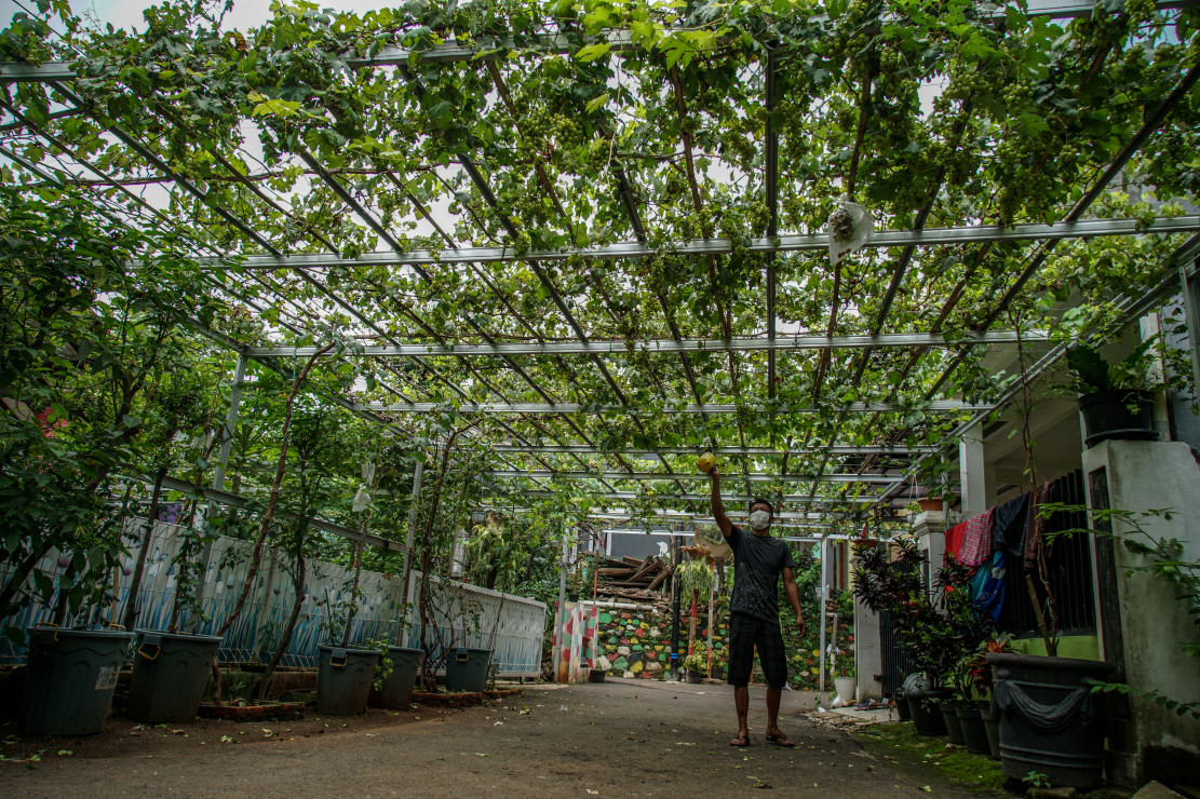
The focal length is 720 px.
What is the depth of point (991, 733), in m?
4.941
